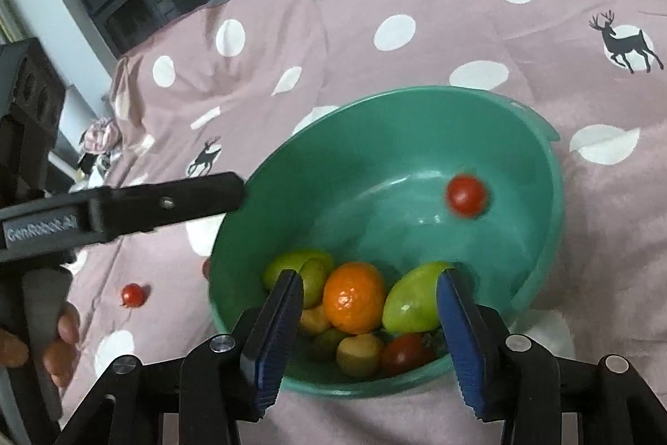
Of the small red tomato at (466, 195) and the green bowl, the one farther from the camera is the small red tomato.
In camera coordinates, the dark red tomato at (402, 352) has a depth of 7 in.
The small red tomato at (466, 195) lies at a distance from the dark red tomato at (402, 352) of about 4 in.
